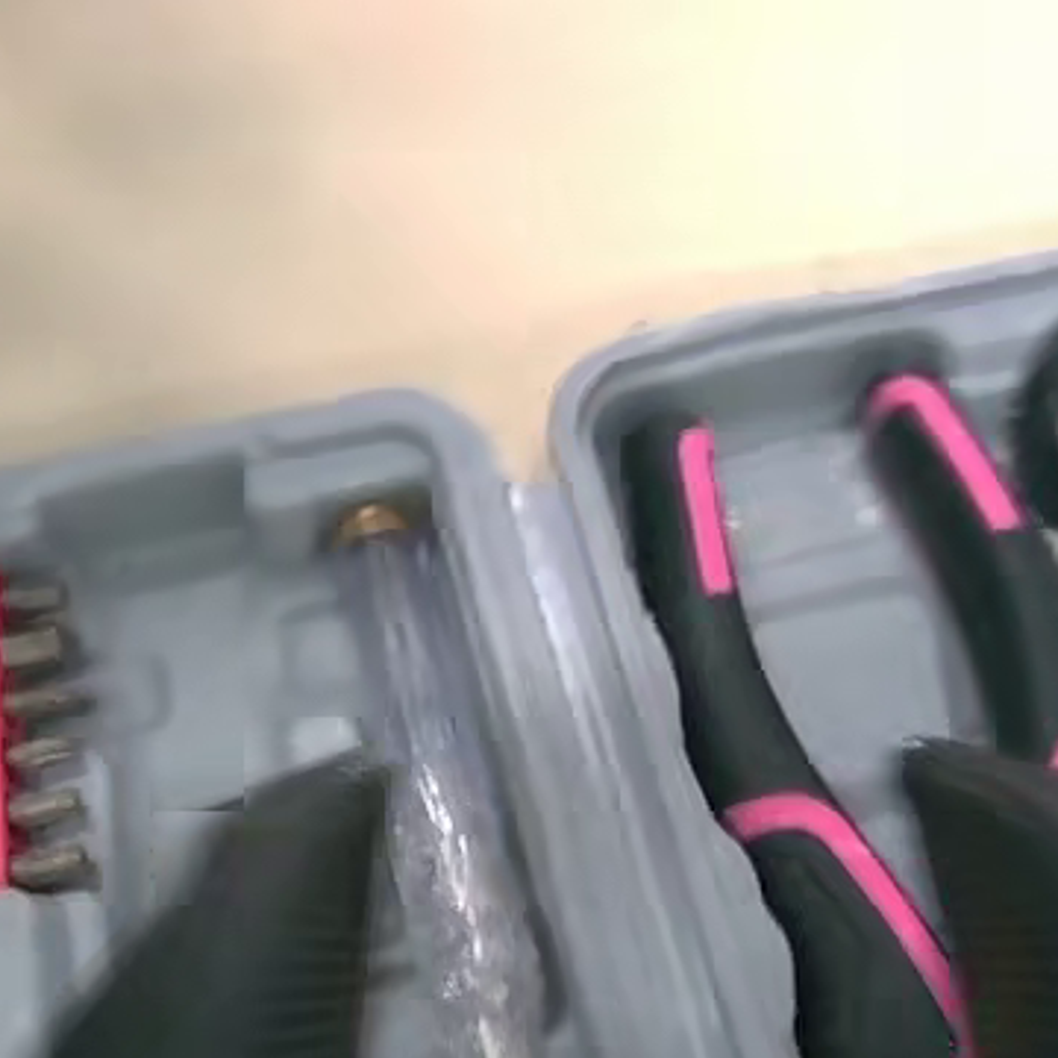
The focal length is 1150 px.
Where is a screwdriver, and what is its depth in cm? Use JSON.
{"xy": [456, 889], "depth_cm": 14.0}
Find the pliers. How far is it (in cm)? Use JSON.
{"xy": [883, 1030], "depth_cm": 12.9}
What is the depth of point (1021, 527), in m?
0.154
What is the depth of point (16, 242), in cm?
20.0
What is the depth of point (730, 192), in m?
0.202
